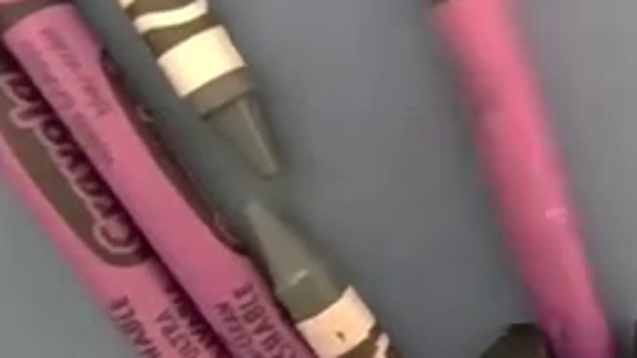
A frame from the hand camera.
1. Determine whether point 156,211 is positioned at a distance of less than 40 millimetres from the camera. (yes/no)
No
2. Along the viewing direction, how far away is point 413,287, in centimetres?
I'd estimate 10.2 centimetres.
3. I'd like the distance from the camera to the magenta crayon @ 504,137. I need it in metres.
It's 0.093 metres away.
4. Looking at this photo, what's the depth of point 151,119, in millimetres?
It's roughly 99 millimetres from the lens.
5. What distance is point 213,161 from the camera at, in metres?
I'd estimate 0.101 metres.
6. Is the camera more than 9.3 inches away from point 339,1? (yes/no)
No
